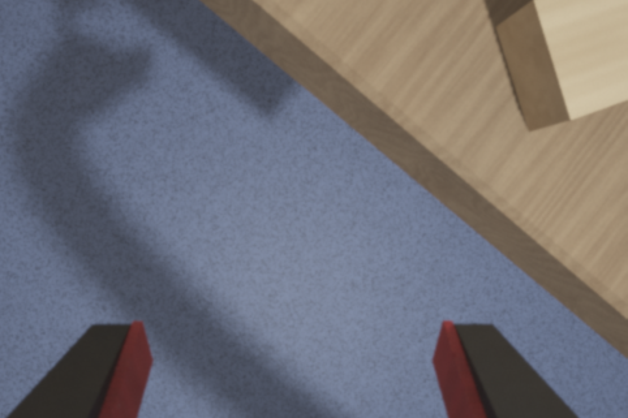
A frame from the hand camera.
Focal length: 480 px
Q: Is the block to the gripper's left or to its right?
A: right
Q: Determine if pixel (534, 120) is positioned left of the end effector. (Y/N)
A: N
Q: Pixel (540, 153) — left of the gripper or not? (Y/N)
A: N
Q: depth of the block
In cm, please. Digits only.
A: 9.7
